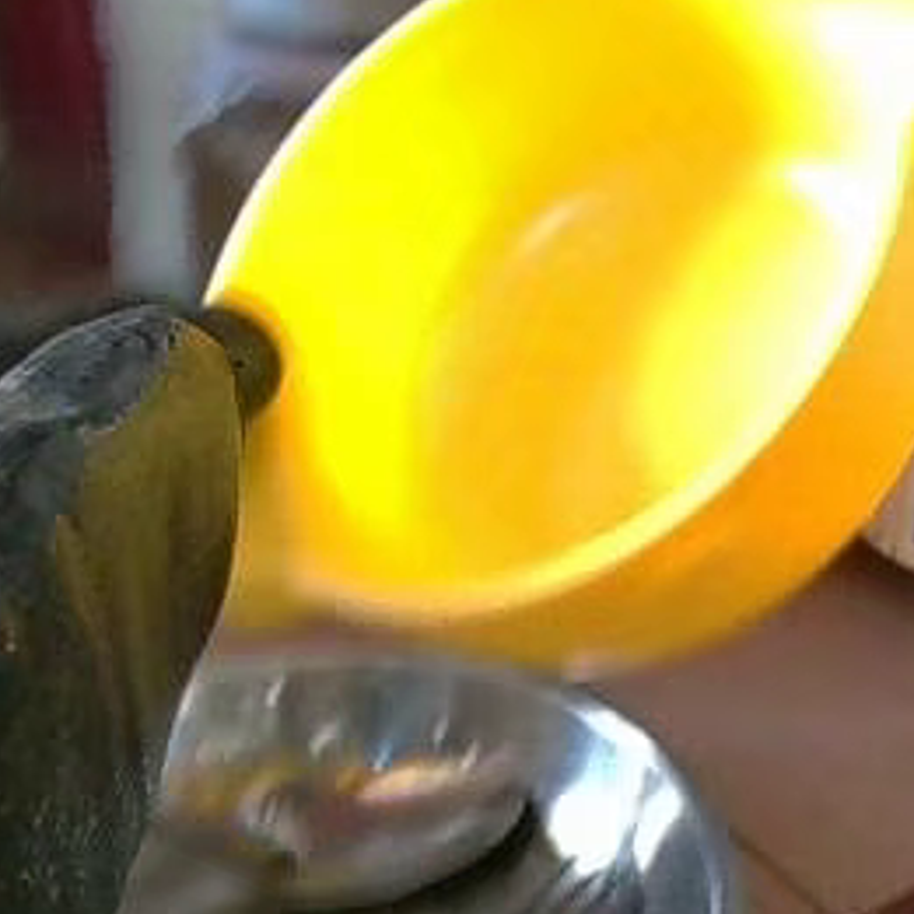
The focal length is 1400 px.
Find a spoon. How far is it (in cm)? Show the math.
Position in the image: (323, 838)
Edge pixels: (177, 839), (513, 832)
Apparent size = sqrt((513 - 177)^2 + (839 - 832)^2) = 336 px
True size ≈ 7.6 cm
Distance from the camera = focal length * true size / apparent size = 1400 * 7.6 / 336 = 31.7 cm
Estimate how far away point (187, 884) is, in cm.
30.8
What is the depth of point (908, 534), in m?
0.408
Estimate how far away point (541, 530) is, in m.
0.223
